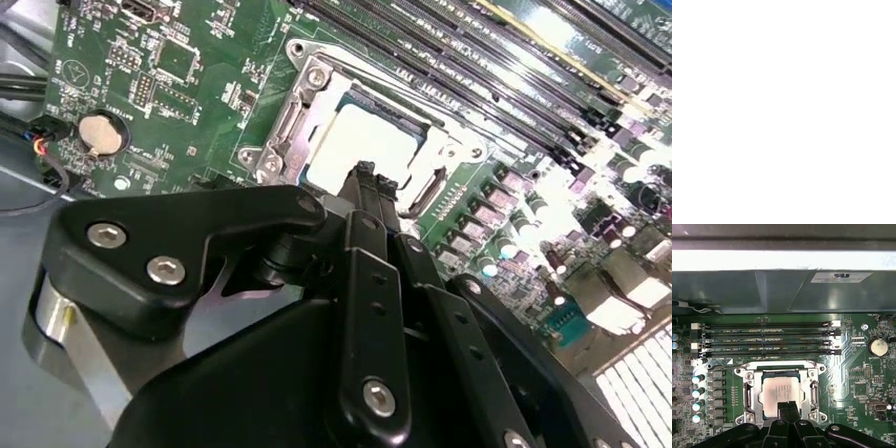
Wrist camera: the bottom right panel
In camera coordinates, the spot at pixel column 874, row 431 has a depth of 216 mm.
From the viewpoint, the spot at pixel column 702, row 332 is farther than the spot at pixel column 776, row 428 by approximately 92 mm.
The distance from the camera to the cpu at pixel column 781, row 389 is 200 mm.
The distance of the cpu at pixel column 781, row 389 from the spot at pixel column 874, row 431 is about 121 mm.
